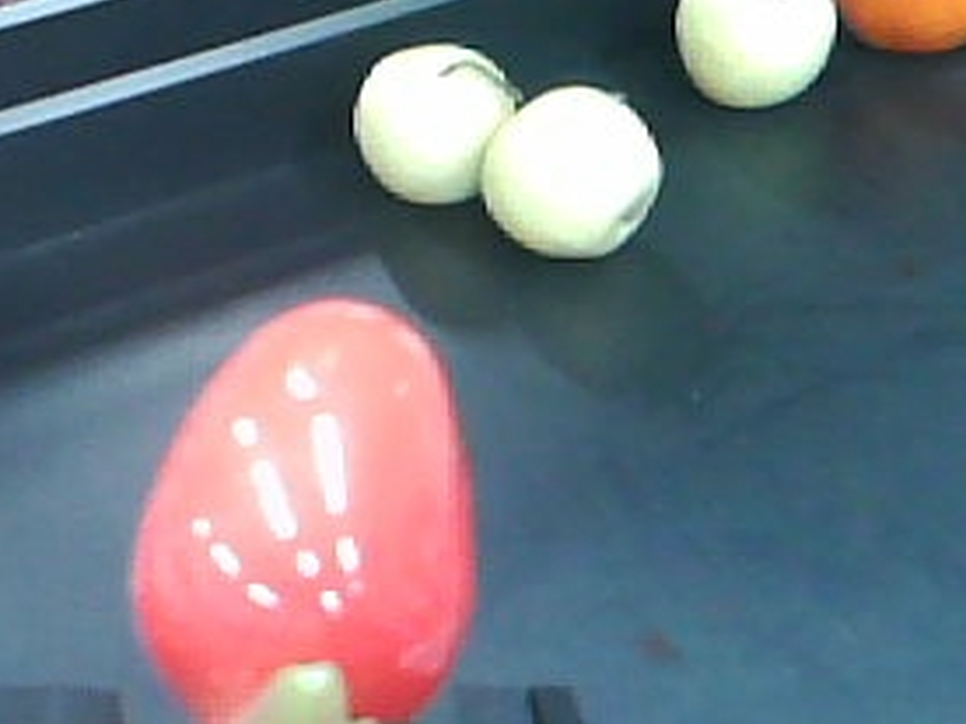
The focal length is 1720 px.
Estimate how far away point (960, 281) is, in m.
0.79
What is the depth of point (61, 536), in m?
0.71
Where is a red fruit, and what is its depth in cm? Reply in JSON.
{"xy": [309, 522], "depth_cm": 13.0}
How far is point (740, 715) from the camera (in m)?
0.59
